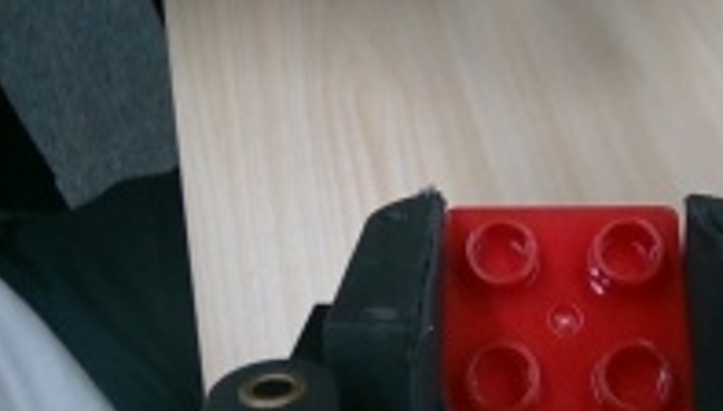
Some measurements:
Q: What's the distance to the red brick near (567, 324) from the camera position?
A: 10.0 centimeters.
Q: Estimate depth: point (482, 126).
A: 27.9 centimeters.
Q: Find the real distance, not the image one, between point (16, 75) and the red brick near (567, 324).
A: 123.1 centimeters.
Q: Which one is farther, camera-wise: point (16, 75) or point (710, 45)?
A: Point (16, 75).
